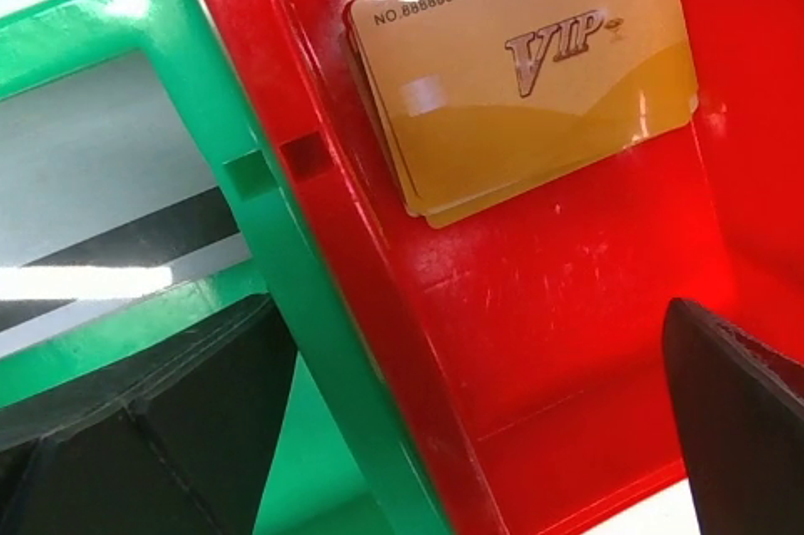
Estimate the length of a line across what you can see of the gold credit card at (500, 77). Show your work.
Actual span ≈ 8.0 cm
Edge pixels: (380, 119), (680, 16)
Apparent span = √((680 - 380)² + (119 - 16)²) = 317 px
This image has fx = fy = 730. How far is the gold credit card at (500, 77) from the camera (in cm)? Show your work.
Distance = focal length · actual span / apparent span = 730 · 8.0 / 317 = 18.4 cm
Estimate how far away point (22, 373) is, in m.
0.190
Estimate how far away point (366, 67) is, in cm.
16.5
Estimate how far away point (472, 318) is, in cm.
21.7
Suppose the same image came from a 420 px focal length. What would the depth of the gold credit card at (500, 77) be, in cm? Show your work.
Distance = focal length · actual span / apparent span = 420 · 8.0 / 317 = 10.6 cm
